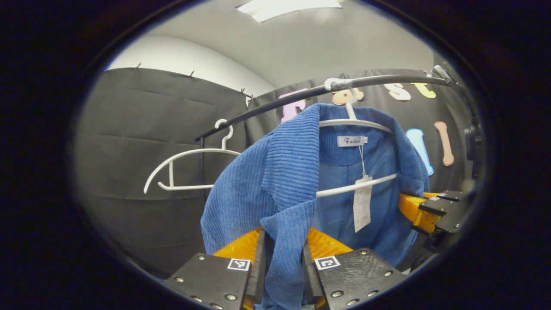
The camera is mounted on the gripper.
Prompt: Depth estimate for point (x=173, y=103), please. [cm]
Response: 74.6 centimeters

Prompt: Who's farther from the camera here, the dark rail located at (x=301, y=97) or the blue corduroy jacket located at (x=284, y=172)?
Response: the dark rail

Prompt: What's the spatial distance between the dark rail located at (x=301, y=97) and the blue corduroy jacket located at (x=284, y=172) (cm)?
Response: 18.2 centimeters

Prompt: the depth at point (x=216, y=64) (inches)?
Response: 55.5 inches

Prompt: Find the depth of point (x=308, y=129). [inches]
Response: 4.9 inches

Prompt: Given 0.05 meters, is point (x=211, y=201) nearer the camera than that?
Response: no

